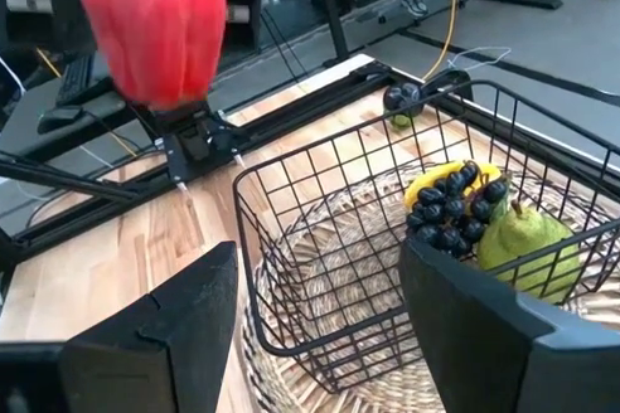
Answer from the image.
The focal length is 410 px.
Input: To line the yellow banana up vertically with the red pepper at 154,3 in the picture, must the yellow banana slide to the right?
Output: no
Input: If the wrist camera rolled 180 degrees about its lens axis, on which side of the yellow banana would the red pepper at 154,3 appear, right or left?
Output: right
